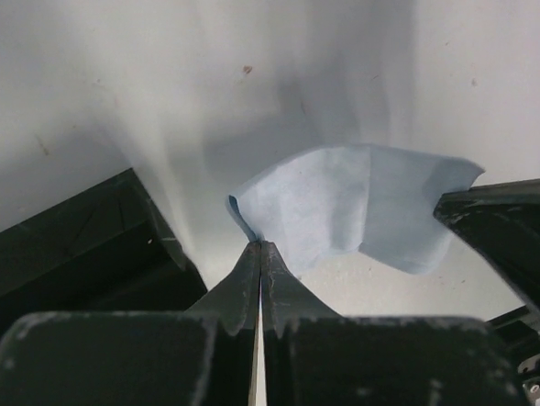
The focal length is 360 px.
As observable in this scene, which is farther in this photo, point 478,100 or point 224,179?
point 478,100

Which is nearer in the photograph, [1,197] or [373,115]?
[1,197]

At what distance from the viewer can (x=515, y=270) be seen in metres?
0.14

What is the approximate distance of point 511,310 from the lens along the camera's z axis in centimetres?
31.8

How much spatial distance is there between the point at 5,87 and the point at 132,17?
63 mm

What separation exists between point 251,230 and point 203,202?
0.06 metres

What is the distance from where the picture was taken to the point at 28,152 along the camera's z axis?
0.16 meters

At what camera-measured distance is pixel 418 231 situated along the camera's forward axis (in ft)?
0.59

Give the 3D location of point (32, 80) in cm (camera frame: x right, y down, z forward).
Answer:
(-10.4, -5.4, 15.4)

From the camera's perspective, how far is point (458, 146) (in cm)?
23.5

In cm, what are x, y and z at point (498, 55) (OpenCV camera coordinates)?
(14.0, -9.0, 21.8)

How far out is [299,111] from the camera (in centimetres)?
19.4

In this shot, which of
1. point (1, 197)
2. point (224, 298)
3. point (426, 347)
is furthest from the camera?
point (1, 197)

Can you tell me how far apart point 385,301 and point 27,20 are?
0.27 m

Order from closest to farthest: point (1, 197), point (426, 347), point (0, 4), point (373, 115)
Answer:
point (426, 347) < point (0, 4) < point (1, 197) < point (373, 115)

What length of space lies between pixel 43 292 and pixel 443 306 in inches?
10.97

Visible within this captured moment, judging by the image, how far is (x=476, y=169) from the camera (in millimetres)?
161

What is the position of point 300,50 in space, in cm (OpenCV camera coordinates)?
(1.5, -7.8, 18.2)

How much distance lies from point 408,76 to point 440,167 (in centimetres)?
6.9

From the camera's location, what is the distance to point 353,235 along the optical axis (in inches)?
7.80

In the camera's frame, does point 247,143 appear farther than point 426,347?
Yes

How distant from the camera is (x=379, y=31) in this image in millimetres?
191

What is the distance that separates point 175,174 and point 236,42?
0.07 m
